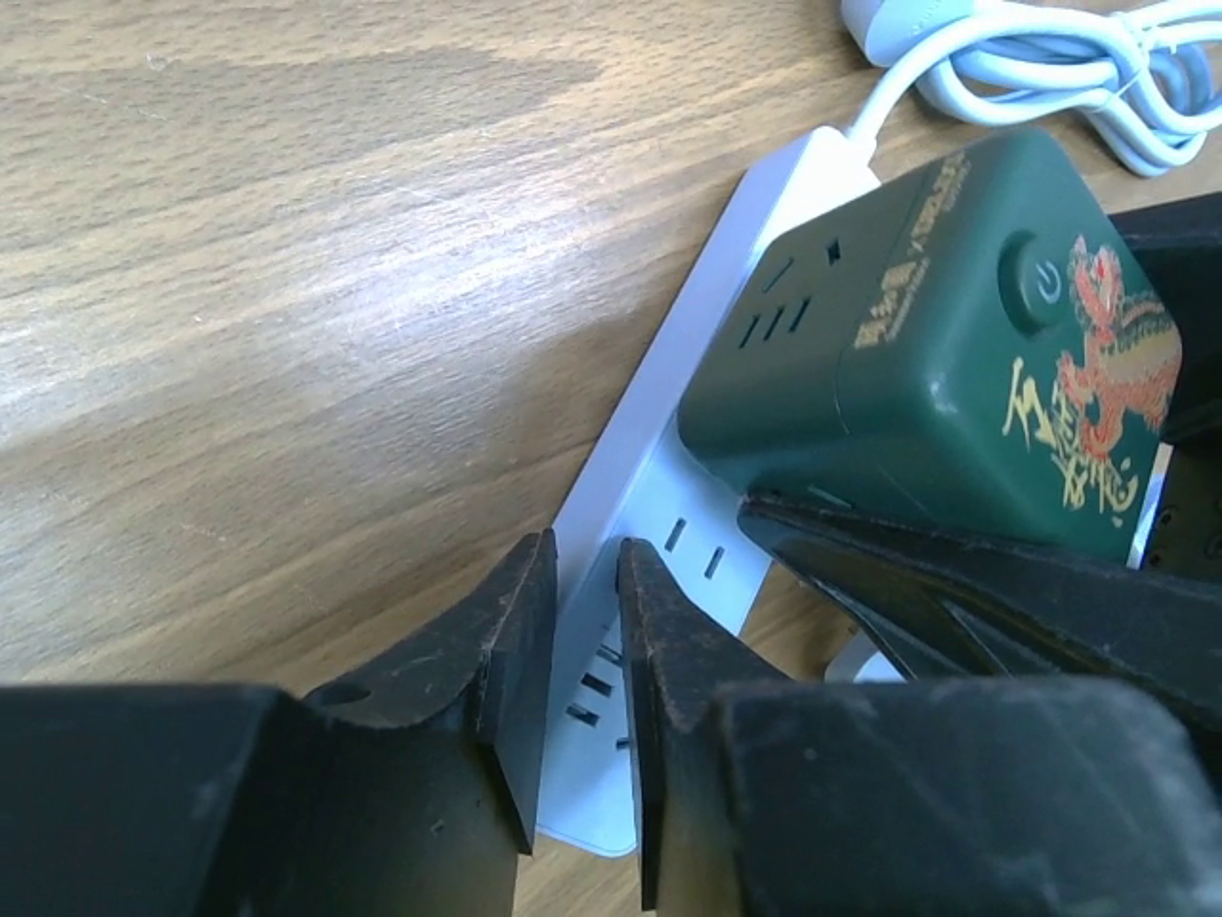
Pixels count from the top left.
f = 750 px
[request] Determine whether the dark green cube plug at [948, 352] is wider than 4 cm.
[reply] Yes
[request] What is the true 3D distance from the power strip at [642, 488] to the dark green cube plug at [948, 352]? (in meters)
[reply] Looks like 0.071 m.
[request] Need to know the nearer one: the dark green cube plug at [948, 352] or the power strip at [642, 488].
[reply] The dark green cube plug is nearer.
